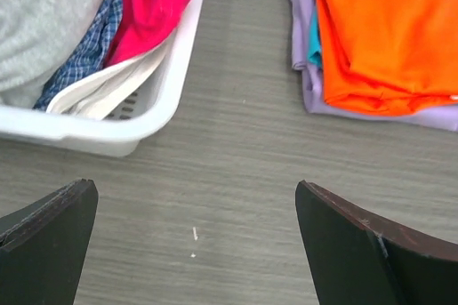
(1) If the white basket seen at (67, 133) were pushed directly toward the centre of the photo, which way would it move in the image, left or right?
Solution: Right
(2) Gust hitting the white basket seen at (67, 133) on its outward-facing side: would it move right or left in the photo?
Solution: Right
(3) Which side edge of the image is the orange shirt seen at (403, 12) not close to, left or right?
Solution: Left
